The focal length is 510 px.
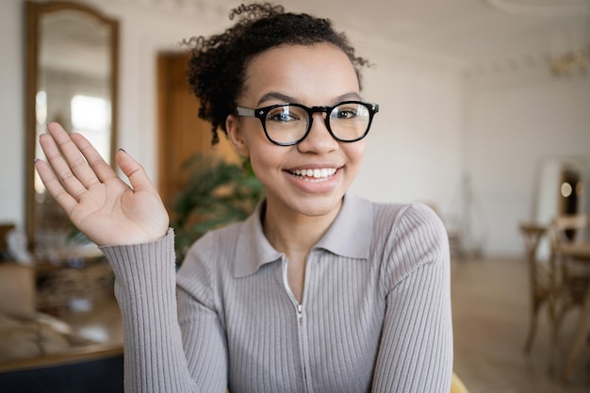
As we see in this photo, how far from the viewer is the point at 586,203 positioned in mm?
7848

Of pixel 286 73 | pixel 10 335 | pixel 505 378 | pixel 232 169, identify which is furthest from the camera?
pixel 505 378

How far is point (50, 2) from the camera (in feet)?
14.7

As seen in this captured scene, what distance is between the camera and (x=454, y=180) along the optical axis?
940cm

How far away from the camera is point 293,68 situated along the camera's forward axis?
988mm

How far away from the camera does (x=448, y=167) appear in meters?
9.24

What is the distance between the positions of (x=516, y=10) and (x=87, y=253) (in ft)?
17.7

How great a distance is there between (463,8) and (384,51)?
2033 mm

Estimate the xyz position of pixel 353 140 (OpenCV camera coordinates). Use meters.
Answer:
(0.12, -0.11, 1.01)

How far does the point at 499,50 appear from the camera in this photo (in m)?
8.07

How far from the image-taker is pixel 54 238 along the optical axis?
15.1 ft

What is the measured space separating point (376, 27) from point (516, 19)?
1.72 m

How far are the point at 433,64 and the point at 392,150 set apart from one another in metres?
1.83

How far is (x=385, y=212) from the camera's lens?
1.14m

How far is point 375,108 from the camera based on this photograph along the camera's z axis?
1.04 metres

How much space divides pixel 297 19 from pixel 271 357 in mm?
695

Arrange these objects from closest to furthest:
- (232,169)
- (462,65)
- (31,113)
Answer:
(232,169)
(31,113)
(462,65)

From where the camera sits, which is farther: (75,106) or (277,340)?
(75,106)

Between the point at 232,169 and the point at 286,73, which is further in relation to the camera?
the point at 232,169

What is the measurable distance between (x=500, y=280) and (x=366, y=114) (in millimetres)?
6042

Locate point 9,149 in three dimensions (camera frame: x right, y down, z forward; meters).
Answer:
(-2.46, -0.41, 4.42)

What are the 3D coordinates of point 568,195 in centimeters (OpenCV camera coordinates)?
(429, -1, 802)
